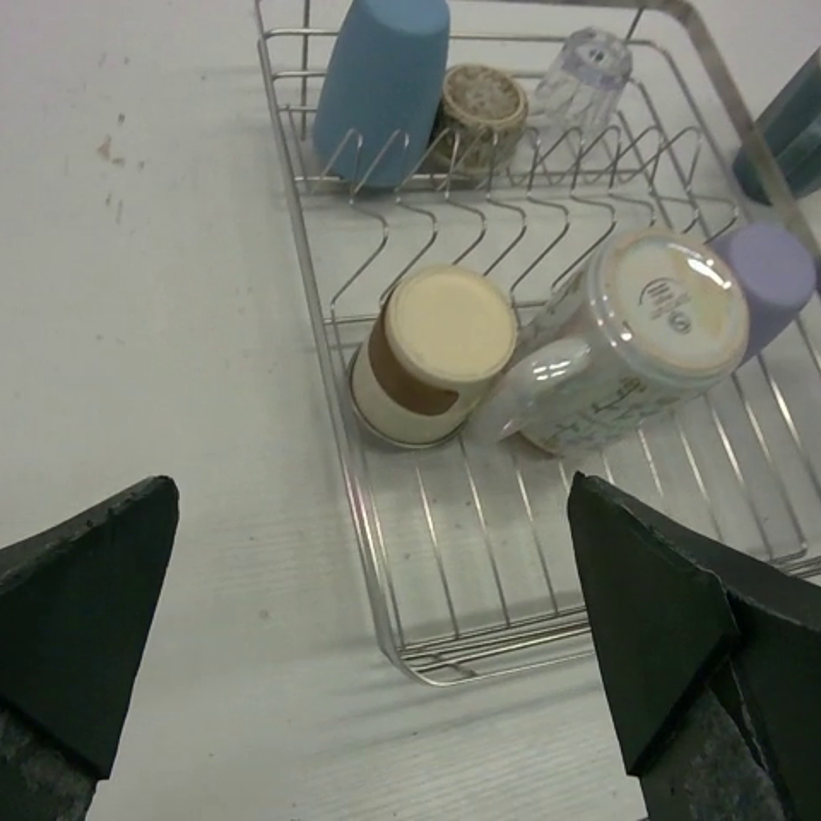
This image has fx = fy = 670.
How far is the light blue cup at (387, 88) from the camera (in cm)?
40.6
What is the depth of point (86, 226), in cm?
41.9
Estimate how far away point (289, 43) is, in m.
0.516
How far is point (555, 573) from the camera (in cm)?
39.9
